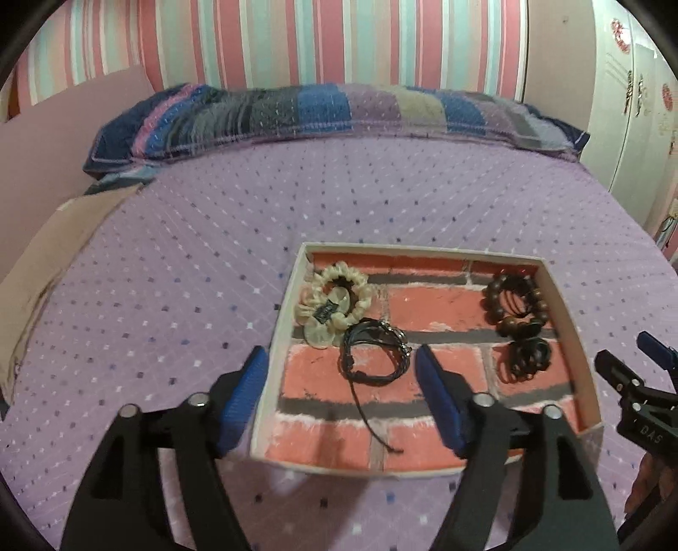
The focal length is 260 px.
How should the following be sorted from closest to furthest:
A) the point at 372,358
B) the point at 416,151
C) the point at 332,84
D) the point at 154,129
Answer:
the point at 372,358
the point at 416,151
the point at 154,129
the point at 332,84

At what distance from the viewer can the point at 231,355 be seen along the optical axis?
0.816 ft

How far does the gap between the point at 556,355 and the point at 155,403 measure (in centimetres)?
45.4

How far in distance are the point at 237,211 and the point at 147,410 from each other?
0.37 metres

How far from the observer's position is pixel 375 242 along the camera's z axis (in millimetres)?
361

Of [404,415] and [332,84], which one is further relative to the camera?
[332,84]

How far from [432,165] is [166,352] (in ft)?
2.15

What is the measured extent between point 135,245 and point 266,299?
1.103ft

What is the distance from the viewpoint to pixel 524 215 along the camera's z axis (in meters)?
0.42

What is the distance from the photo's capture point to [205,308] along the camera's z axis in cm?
29.3

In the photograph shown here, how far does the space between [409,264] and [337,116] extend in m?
0.64

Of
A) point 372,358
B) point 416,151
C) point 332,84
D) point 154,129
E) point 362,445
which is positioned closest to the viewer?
point 362,445

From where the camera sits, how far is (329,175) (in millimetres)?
530

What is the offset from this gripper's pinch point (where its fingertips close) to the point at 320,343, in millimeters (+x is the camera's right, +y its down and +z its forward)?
(-19, 30, 122)

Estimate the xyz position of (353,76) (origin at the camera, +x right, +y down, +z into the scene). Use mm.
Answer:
(71, -1079, 1089)

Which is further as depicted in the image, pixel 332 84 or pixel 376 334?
pixel 332 84

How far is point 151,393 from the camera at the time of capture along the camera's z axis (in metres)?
0.21

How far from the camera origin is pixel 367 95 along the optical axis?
71.9 cm

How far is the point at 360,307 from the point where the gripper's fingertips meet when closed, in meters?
0.11

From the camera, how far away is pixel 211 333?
268 millimetres

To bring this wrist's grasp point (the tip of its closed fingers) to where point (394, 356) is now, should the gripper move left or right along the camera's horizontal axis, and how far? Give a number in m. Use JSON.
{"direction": "right", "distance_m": 0.053}

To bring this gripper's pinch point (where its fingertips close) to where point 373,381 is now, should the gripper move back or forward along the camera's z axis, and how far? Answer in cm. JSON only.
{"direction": "forward", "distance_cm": 9.2}

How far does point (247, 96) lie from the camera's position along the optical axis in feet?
2.88

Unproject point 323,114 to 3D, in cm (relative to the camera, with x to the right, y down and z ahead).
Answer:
(-5.0, -51.7, 70.8)

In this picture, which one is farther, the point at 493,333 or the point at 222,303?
the point at 222,303

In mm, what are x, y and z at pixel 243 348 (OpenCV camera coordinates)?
(-102, 74, 256)

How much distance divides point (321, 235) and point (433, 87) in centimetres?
136.6
